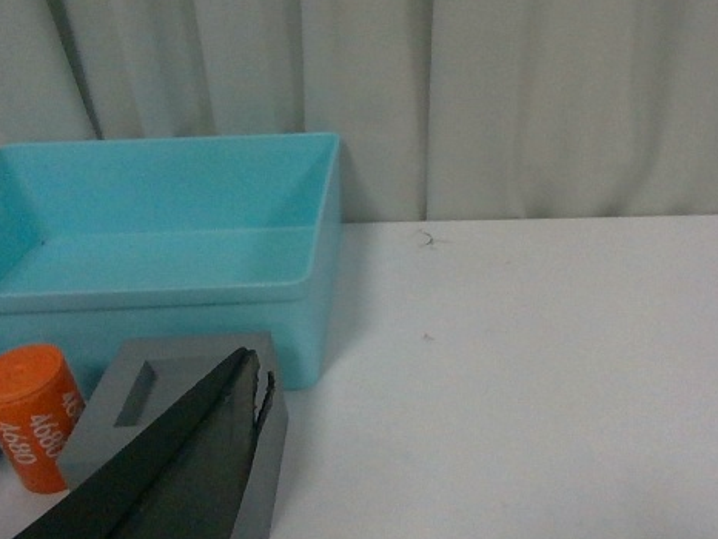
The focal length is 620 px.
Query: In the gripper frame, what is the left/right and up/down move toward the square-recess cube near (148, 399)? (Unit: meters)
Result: left 0.170m, down 0.194m
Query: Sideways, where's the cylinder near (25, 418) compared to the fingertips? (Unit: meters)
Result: left 0.233m
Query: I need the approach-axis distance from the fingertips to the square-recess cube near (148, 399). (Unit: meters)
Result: about 0.171m
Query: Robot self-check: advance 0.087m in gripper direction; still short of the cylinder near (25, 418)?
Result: yes
